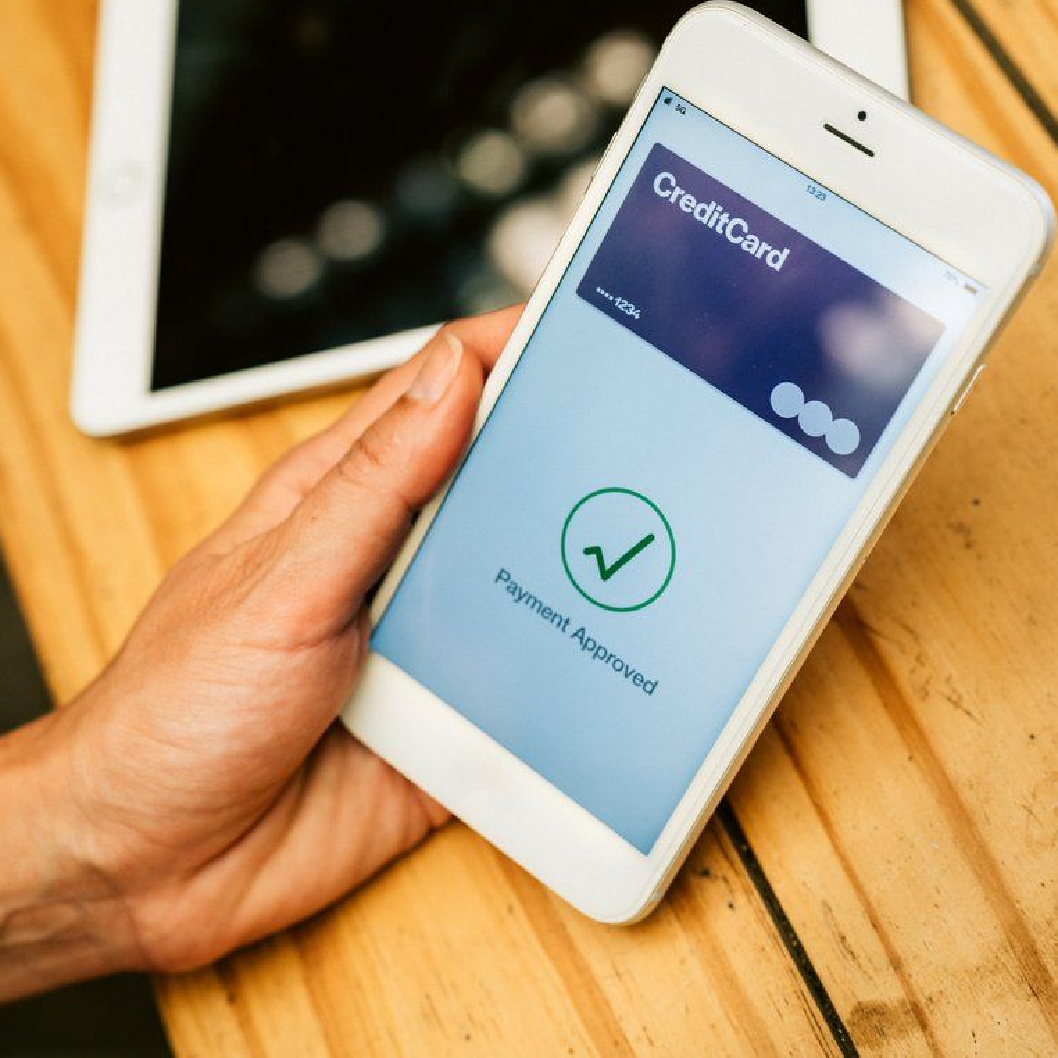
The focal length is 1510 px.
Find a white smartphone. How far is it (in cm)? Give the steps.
Position in the image: (692, 454)
Edges: (490, 837), (872, 85)
Span in pixels = √((872 − 490)² + (837 − 85)²) = 843 px
Actual span ≈ 15.3 cm
Distance from the camera = focal length × actual span / span in pixels = 1510 × 15.3 / 843 = 27.4 cm
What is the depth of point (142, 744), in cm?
29.8
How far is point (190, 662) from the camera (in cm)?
29.3
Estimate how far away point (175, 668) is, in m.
0.296
